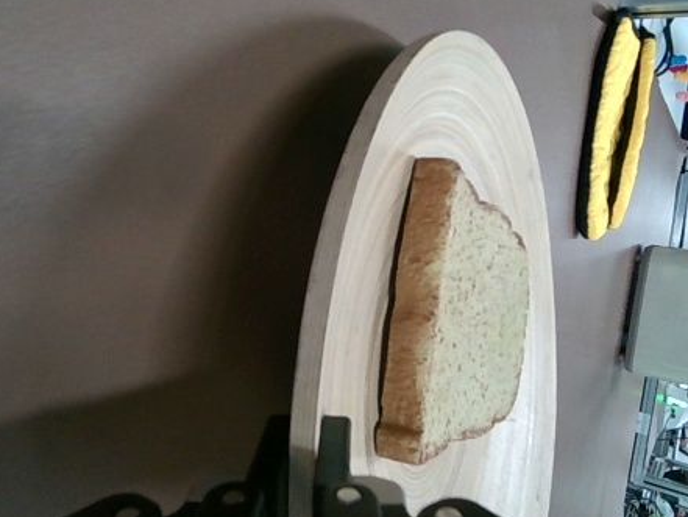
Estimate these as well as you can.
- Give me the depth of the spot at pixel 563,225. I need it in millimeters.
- 588 mm, roughly.
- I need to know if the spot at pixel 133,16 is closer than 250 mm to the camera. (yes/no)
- yes
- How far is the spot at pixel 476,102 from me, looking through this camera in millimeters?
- It's roughly 259 mm from the lens.
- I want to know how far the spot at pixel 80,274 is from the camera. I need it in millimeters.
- 151 mm.
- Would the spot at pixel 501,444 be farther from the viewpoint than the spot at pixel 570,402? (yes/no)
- no
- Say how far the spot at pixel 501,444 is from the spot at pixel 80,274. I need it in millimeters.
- Best guess: 248 mm.
